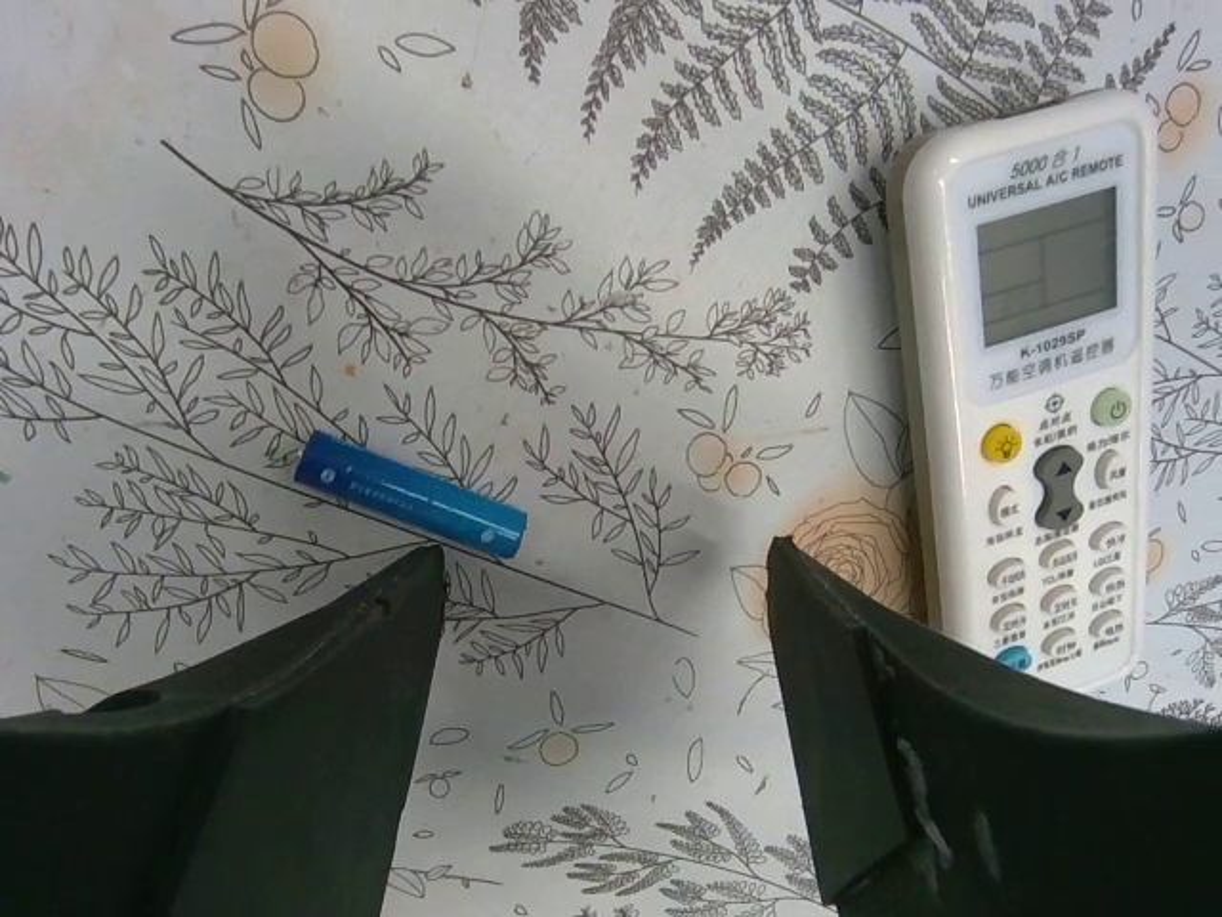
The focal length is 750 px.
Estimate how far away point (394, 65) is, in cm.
12.4
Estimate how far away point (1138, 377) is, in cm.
14.9
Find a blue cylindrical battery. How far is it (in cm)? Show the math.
Location: (411, 495)
Opposite edges: (303, 454), (522, 538)
Apparent size = √((522 - 303)² + (538 - 454)²) = 235 px
Actual size ≈ 4.5 cm
Depth = focal length · actual size / apparent size = 750 · 4.5 / 235 = 14.4 cm
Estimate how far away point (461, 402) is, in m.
0.144
